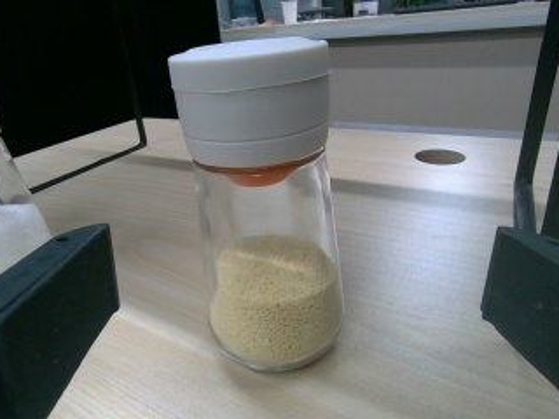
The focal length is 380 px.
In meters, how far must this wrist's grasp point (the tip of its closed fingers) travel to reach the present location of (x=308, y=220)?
0.031

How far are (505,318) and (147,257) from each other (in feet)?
0.747

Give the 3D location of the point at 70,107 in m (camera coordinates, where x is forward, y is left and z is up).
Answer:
(0.971, 0.550, 0.270)

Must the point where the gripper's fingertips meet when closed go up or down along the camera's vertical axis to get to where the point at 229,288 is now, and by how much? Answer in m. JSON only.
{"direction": "down", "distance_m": 0.024}

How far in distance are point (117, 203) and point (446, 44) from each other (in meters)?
1.368

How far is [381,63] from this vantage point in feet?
4.882

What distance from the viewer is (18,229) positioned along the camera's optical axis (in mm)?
216

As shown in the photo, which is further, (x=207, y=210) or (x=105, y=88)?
(x=105, y=88)

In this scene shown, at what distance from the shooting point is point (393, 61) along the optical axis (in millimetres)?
1461

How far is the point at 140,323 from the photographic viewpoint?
204mm

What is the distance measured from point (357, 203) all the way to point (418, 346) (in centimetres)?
15.0

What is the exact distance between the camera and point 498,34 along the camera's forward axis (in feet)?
4.147

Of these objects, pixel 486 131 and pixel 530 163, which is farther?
pixel 486 131

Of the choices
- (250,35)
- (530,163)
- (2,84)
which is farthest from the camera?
(250,35)

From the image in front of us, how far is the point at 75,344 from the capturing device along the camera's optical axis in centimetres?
7.2

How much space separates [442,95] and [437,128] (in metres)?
0.125

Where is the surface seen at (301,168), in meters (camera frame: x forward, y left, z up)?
(0.133, -0.007, 0.014)

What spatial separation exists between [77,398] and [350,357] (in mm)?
124

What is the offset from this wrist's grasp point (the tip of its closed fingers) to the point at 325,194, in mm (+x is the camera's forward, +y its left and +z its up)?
(35, -14, 14)

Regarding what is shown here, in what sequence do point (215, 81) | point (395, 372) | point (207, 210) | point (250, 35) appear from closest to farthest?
point (215, 81) → point (207, 210) → point (395, 372) → point (250, 35)

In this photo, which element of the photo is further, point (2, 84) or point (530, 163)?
point (2, 84)

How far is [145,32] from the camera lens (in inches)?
46.22

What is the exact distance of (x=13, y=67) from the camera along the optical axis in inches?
32.62

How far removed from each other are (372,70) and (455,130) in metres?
0.388

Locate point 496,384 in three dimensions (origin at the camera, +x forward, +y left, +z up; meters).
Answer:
(0.159, -0.090, -0.072)

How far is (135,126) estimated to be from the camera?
0.613m

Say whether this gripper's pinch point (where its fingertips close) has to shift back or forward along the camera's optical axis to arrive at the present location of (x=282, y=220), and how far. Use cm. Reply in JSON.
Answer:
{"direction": "forward", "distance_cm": 2.7}
